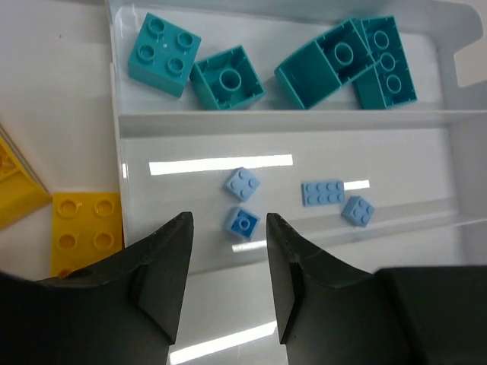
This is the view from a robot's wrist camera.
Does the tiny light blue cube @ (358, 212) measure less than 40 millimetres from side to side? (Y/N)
Y
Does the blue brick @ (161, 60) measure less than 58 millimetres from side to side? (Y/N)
Y
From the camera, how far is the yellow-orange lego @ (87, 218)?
around 144 millimetres
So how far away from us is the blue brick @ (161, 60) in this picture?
around 158 millimetres
